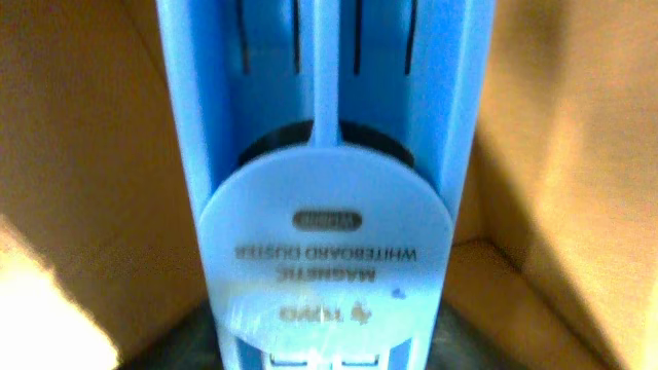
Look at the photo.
**distance the spot at x=488, y=184 and the spot at x=238, y=294
(1) 13.5 cm
(2) 9.4 cm**
1

**distance the spot at x=335, y=212 and the spot at x=243, y=339
(1) 8.3 cm
(2) 3.8 cm**
2

**distance the spot at x=65, y=75 and the spot at x=262, y=212
(1) 16.8 cm
(2) 4.6 cm
(3) 32.2 cm
(4) 8.8 cm**
4

**Which one is deeper in the image, the spot at x=65, y=75 or the spot at x=262, y=212?
(1) the spot at x=65, y=75
(2) the spot at x=262, y=212**
1

**Distance of the spot at x=238, y=294 from the lens?
(1) 6.9 cm
(2) 11.3 cm
(3) 30.0 cm
(4) 18.4 cm**
1

**Estimate the distance between the camera and the spot at x=243, y=339.
(1) 7.4 cm
(2) 3.5 cm
(3) 0.8 cm
(4) 1.6 cm**
1

**Range to the spot at x=488, y=184?
(1) 16.1 cm
(2) 7.9 cm**
1

